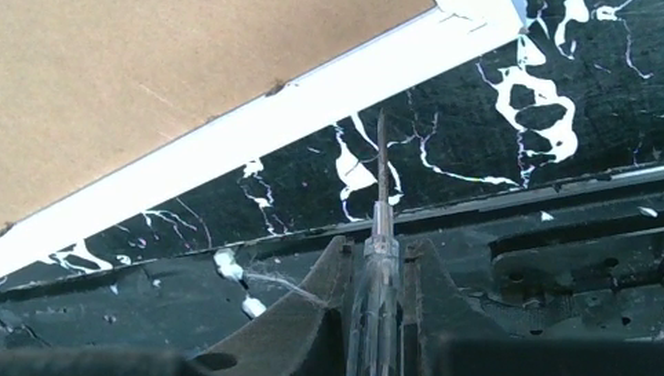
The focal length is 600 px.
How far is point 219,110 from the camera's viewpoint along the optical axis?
0.686ft

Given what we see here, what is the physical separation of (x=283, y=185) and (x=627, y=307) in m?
0.163

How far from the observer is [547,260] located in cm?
24.7

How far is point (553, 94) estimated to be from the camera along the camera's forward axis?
0.199 m

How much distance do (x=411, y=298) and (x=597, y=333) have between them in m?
0.209

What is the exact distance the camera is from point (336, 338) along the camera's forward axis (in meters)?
0.096

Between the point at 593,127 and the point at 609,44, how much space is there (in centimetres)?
3.3

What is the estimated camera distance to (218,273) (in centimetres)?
30.7

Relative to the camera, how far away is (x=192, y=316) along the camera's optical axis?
0.335 m

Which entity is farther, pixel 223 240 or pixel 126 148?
pixel 223 240

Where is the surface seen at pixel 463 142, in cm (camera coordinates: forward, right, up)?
(22.0, 5.0, 1.7)

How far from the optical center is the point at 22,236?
0.272 m

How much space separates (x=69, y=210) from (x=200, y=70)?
0.095 metres

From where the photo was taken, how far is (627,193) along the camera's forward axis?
219 mm

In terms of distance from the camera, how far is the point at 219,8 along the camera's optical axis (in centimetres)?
18.4

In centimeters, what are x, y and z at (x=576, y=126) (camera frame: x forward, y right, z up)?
(20.5, 8.8, 2.2)

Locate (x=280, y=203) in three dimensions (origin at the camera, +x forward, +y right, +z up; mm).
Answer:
(261, -21, -6)

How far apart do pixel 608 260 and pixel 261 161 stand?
151mm

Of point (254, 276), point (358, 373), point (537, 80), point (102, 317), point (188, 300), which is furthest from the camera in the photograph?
point (102, 317)

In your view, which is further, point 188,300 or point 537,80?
point 188,300

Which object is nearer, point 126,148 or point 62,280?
point 126,148

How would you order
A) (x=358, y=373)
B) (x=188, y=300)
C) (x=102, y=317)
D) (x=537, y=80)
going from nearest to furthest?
(x=358, y=373) → (x=537, y=80) → (x=188, y=300) → (x=102, y=317)

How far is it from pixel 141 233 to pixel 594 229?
204 millimetres
